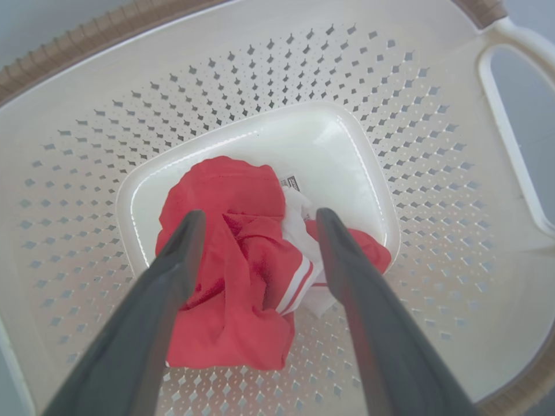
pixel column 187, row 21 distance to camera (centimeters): 13.4
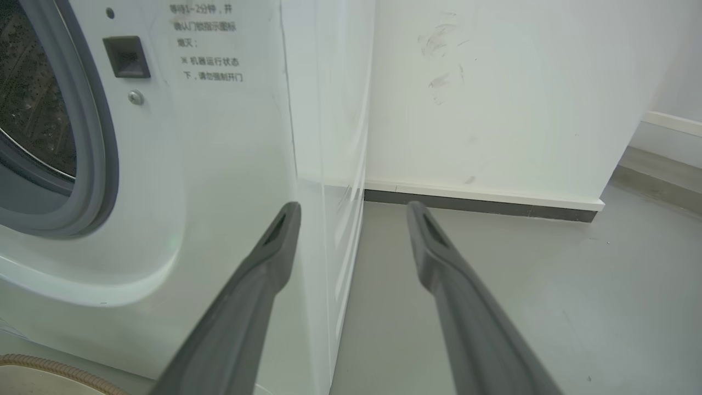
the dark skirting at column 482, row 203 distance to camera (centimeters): 80.9
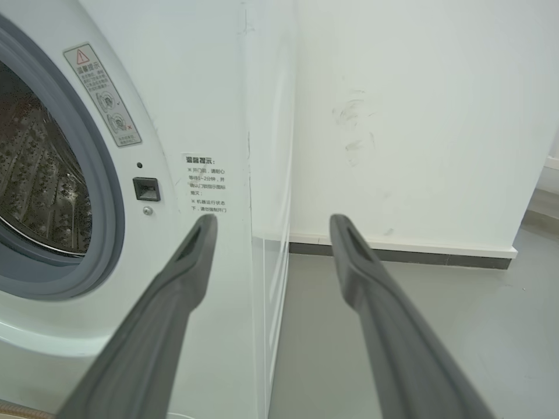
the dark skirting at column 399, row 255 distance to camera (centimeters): 92.4
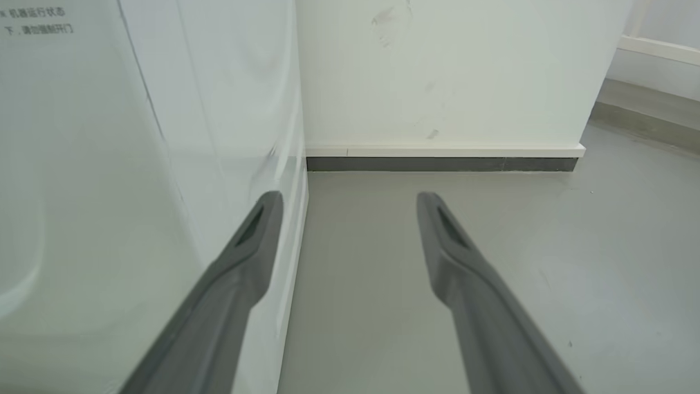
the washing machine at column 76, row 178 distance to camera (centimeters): 17.5
